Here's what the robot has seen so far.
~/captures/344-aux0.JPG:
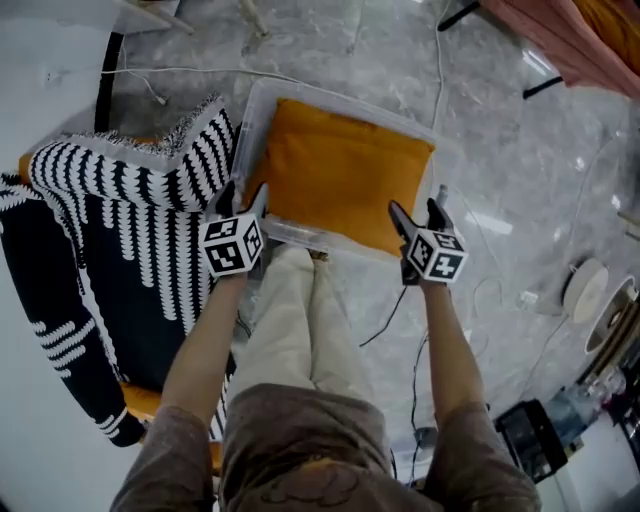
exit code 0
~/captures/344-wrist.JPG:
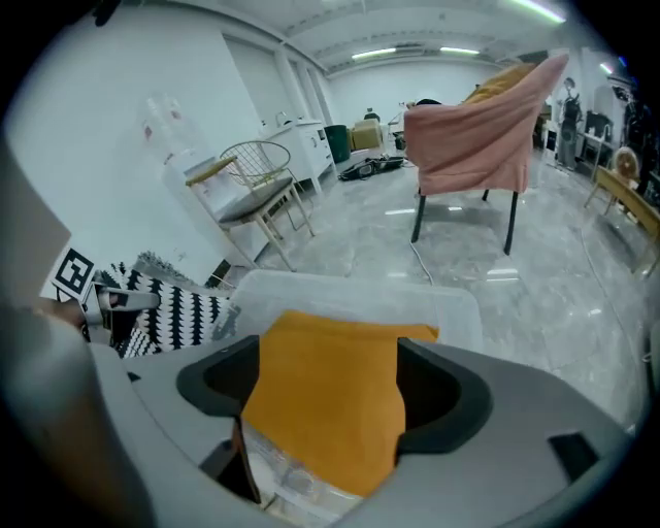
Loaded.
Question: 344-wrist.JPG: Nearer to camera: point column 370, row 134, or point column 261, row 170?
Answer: Point column 261, row 170.

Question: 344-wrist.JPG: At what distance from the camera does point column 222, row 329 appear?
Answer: About 38.0 cm.

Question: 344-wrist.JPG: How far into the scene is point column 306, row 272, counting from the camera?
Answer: About 86.5 cm.

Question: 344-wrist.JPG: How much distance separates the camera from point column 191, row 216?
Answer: About 82.8 cm.

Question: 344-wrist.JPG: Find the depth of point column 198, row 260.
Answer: About 93.7 cm.

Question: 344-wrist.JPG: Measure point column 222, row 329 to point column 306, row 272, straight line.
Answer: About 53.5 cm.

